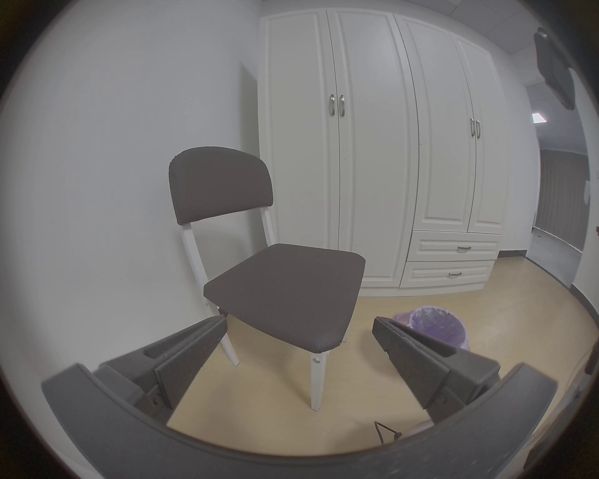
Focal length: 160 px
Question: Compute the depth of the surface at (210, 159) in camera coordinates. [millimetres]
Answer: 386 mm.

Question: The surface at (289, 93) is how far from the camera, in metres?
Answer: 0.618 m.

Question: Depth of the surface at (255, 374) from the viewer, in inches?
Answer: 20.3 in.

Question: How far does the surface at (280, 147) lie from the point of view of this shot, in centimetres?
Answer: 72.4 cm.

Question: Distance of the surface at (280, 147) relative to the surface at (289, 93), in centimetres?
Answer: 28.4 cm.

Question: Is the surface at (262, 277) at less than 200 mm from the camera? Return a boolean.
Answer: False

